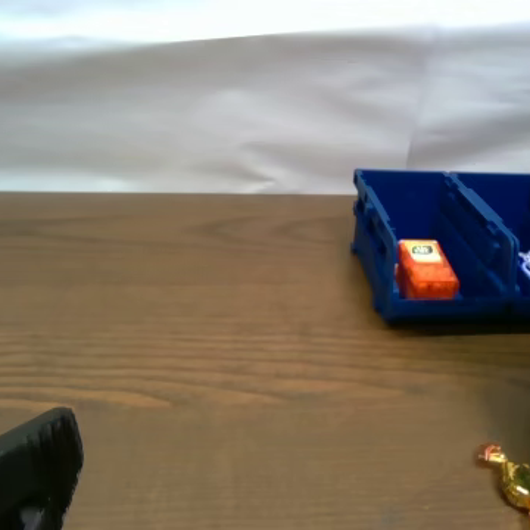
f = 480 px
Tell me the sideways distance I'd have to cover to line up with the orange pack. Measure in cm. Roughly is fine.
Right: 8 cm
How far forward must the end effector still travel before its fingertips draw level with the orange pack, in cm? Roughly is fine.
About 28 cm
